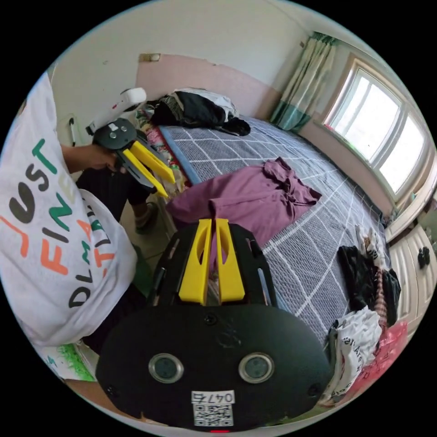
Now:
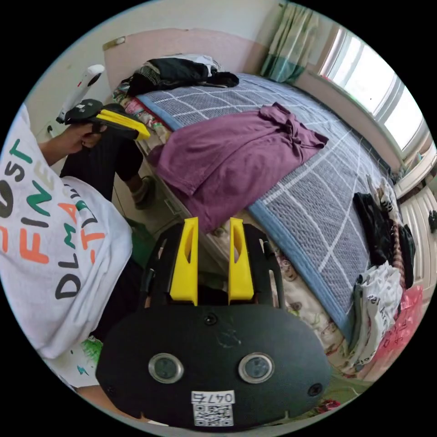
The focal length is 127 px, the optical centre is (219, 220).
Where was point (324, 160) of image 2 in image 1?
[314, 216]
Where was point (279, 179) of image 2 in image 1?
[271, 236]
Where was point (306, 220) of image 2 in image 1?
[288, 273]
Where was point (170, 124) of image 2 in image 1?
[186, 170]
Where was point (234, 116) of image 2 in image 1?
[241, 171]
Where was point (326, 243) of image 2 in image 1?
[304, 293]
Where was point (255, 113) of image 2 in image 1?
[260, 169]
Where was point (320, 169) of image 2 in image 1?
[309, 225]
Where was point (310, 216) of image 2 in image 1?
[293, 270]
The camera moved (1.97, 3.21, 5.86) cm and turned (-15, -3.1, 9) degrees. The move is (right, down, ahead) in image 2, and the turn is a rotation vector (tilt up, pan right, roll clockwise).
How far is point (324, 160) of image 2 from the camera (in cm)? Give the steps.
In image 1: (314, 216)
Lens distortion: too large to triangulate
Depth ~ 37.5 cm
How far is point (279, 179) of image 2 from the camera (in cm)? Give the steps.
In image 1: (271, 236)
Lens distortion: too large to triangulate
Depth ~ 27.4 cm
